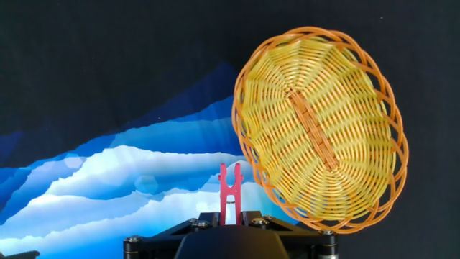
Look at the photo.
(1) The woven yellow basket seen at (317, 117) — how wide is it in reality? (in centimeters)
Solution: 14.6
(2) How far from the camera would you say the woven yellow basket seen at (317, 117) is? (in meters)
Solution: 0.338
